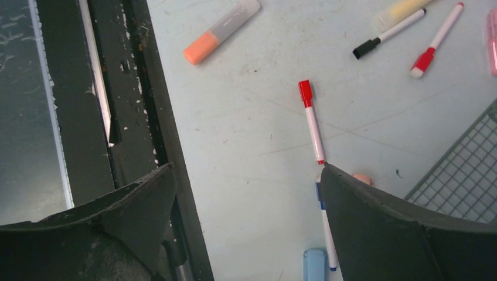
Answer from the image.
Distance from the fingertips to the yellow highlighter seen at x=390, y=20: 11.6 inches.
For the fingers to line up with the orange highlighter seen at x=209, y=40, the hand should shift 2.0 inches to the left.
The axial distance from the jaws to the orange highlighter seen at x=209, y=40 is 8.6 inches.
